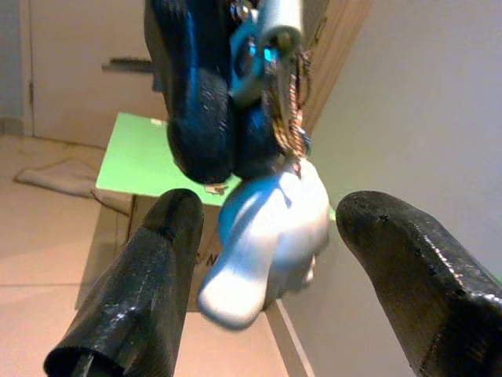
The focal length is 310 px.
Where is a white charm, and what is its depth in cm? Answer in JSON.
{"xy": [267, 236], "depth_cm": 8.4}
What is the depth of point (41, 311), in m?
0.84
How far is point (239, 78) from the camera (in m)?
0.08
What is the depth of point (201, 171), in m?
0.08
